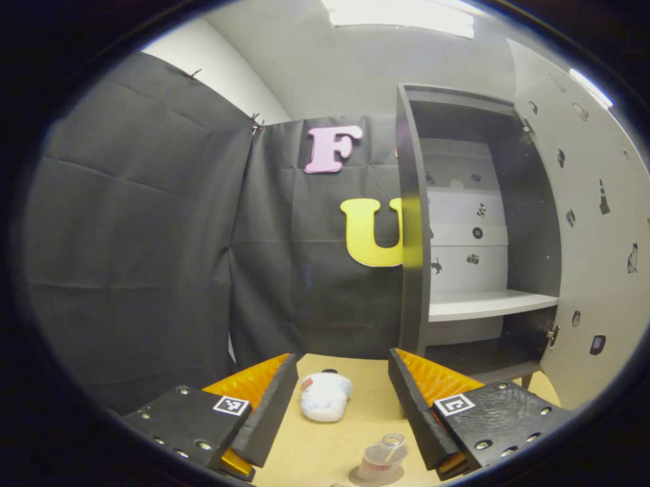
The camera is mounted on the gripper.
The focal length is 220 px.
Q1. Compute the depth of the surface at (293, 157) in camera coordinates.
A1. Somewhere near 1.032 meters.

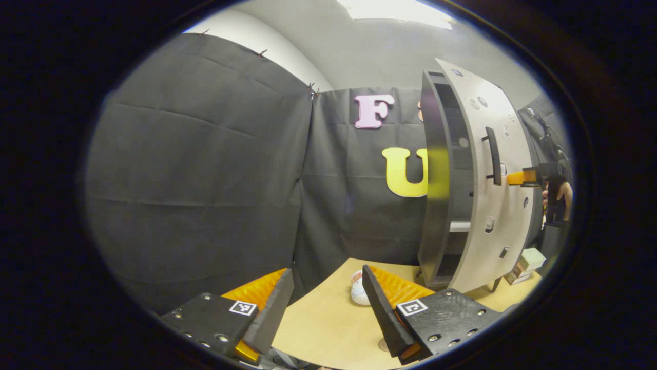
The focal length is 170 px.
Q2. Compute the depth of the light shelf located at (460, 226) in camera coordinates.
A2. Somewhere near 0.365 meters.

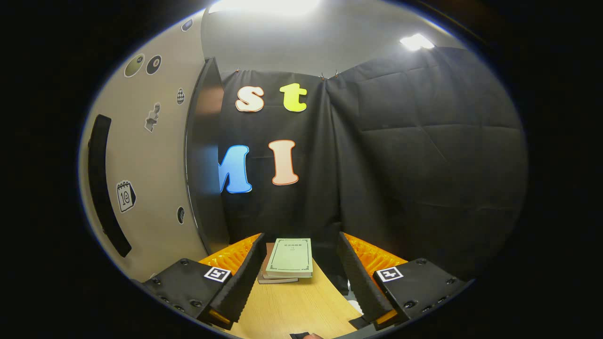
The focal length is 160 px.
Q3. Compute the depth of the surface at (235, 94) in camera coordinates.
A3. Somewhere near 0.813 meters.

